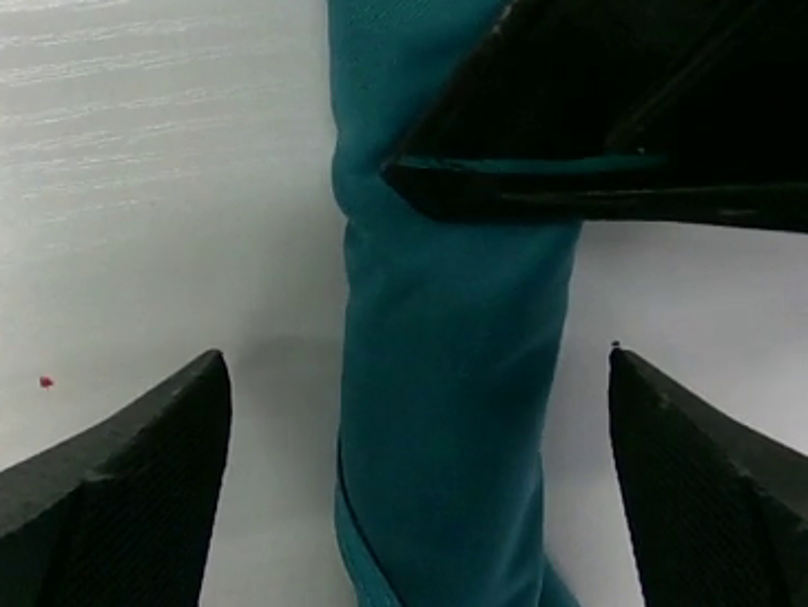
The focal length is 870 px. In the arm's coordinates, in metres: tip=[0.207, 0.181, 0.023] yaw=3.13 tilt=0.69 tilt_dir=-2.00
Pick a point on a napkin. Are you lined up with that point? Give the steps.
Napkin: pixel (452, 373)
Going straight down, the gripper lands at: (414, 362)
Offset right in the image ≈ 0.005 m
Offset up in the image ≈ -0.002 m
Image right, in the arm's axes = (cos(yaw), sin(yaw)) = (cos(3.13), sin(3.13)) = (-1.000, 0.012)
Image up, in the arm's axes = (-sin(yaw), cos(yaw)) = (-0.012, -1.000)
Move = offset right × image right + offset up × image up = 0.005 × (-1.000, 0.012) + (-0.002) × (-0.012, -1.000) = (-0.005, 0.002) m
Target = tip + move = (0.207, 0.181) + (-0.005, 0.002) = (0.202, 0.183) m
Length of the move = √((-0.005)² + 0.002²) = 0.005 m
Lined up (within 0.02 m)? 0.005 < 0.02, so yes
